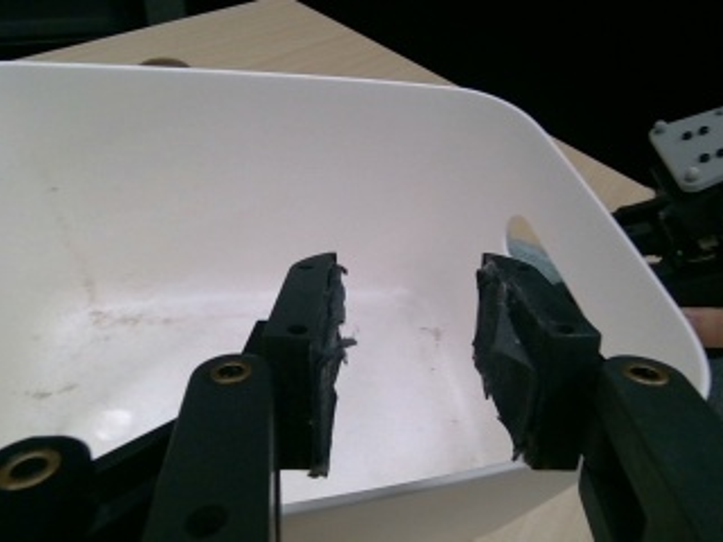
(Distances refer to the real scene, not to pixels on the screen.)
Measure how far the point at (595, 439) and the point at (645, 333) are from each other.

around 12.3 cm

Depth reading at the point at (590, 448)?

around 7.5 cm

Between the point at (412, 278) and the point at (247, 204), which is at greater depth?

the point at (412, 278)

